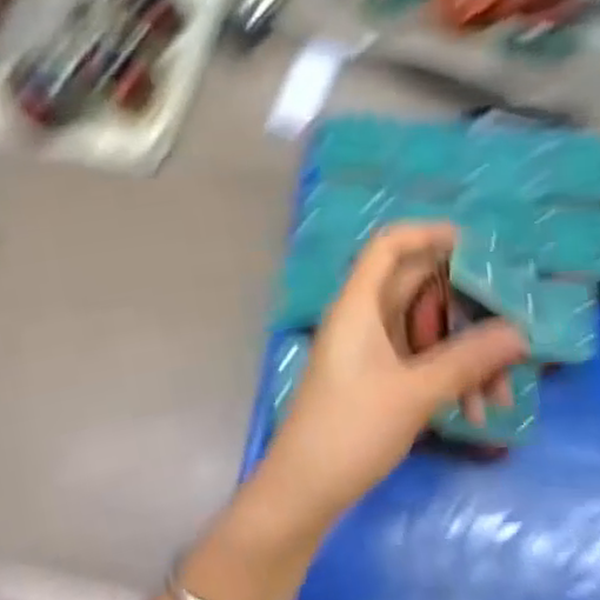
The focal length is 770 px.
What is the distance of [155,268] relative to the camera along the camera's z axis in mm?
587

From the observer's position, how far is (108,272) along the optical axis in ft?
1.89

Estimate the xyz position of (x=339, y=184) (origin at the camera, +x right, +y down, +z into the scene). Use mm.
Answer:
(24, -71, 471)

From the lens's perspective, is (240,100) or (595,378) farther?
(240,100)

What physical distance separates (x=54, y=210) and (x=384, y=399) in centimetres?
34.5

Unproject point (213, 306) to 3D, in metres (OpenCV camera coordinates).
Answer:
(-0.066, 0.005, 0.602)

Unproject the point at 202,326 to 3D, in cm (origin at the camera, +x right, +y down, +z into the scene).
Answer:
(-7.4, 2.0, 60.1)

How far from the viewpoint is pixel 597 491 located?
43.8 cm

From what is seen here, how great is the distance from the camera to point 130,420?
0.58 metres

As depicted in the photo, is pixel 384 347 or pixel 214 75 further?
pixel 214 75

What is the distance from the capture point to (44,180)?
0.55m

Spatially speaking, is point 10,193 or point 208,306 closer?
point 10,193

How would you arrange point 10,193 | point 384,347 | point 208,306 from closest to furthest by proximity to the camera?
point 384,347 < point 10,193 < point 208,306

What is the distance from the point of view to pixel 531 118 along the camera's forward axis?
1.710ft

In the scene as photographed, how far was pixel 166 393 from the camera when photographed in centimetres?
59.1

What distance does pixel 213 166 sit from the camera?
22.98 inches

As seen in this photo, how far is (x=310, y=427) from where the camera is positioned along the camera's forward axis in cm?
30.5

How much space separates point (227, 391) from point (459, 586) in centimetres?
24.0

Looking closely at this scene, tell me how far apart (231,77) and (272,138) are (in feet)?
0.19

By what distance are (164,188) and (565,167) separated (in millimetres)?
286

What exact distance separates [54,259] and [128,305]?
0.200 ft

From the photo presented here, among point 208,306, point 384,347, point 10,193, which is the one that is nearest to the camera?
point 384,347

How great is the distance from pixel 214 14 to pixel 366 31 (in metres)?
0.11
